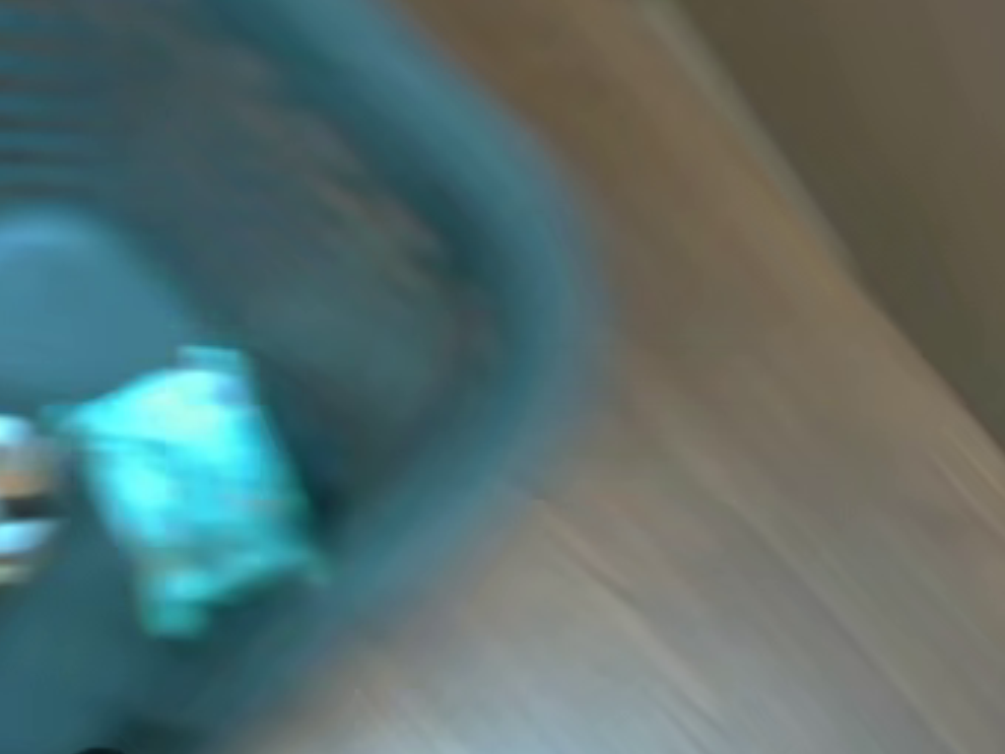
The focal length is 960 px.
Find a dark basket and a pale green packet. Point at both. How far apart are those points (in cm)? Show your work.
Dark basket: pixel (16, 155), depth ≈ 42.0 cm
Pale green packet: pixel (199, 498), depth ≈ 42.2 cm
Gap across the image ≈ 17.2 cm
Depth gap = 42.2 - 42.0 = 0.2 cm
Total distance = sqrt(gap across the image^2 + depth gap^2) = sqrt(17.2^2 + 0.2^2) = 17.2 cm
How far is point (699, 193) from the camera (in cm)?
60.4
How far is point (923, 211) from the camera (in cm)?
57.6
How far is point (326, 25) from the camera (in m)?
0.244
